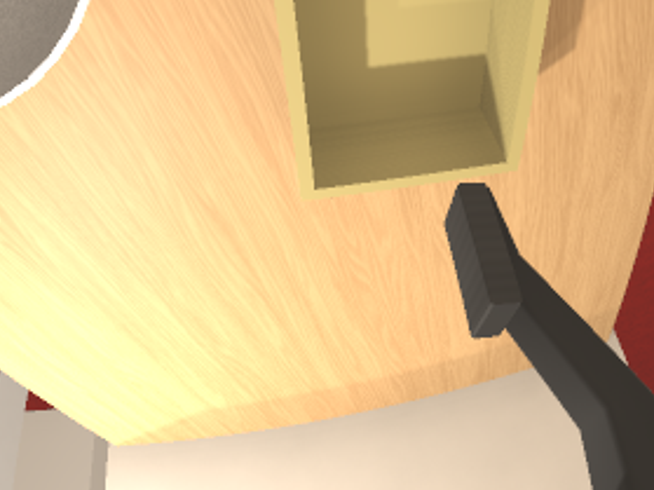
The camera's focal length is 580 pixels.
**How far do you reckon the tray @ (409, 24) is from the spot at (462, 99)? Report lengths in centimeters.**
5.5 cm

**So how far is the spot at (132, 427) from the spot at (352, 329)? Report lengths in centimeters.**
29.5 cm

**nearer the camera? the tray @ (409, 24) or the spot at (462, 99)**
the tray @ (409, 24)

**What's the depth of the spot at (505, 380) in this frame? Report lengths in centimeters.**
57.7 cm

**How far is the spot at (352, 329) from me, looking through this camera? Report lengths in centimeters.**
45.2 cm

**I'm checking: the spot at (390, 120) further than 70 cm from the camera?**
no

